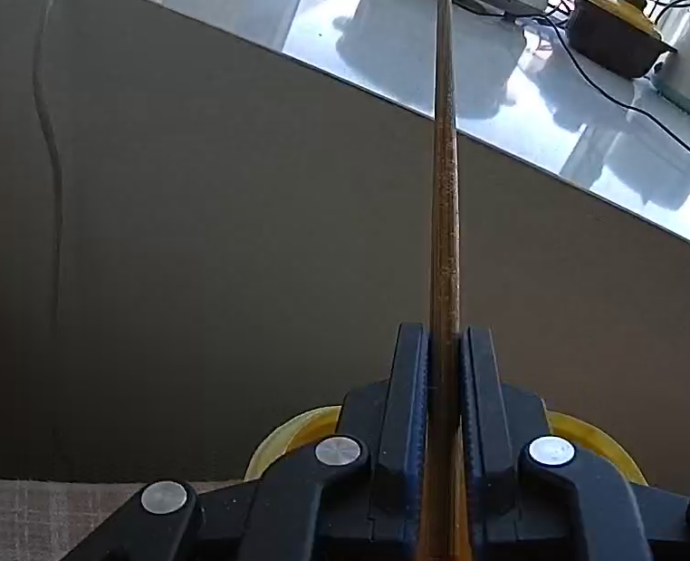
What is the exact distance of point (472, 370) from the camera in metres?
0.101

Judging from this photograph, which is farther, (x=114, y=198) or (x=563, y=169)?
(x=114, y=198)

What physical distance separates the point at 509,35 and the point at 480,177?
0.405 m

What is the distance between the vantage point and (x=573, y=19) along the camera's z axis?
0.719m

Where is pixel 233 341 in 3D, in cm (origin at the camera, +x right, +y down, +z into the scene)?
(-7.5, 4.1, 36.8)

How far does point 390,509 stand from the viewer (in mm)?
74

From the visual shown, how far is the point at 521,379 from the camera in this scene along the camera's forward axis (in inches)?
13.23

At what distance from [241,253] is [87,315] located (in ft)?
0.512

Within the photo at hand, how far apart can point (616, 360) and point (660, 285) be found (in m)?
0.058

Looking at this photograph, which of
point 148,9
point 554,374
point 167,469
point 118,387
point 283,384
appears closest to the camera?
point 148,9

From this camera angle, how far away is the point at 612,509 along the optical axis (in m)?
0.064

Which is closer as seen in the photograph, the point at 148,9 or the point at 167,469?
the point at 148,9

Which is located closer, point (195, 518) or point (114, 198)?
point (195, 518)

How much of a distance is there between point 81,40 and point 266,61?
0.120 metres

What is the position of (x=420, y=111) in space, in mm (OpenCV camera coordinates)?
(36, -83, 265)

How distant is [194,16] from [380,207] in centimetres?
14.3

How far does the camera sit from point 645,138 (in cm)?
43.0

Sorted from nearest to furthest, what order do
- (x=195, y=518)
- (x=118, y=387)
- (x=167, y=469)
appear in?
(x=195, y=518)
(x=118, y=387)
(x=167, y=469)

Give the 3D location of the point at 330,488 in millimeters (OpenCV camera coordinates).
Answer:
(-3, 30, 78)

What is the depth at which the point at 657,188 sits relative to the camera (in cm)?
32.4

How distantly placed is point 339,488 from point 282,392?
31.0cm

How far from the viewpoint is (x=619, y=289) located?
290 mm

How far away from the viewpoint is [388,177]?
0.931 ft
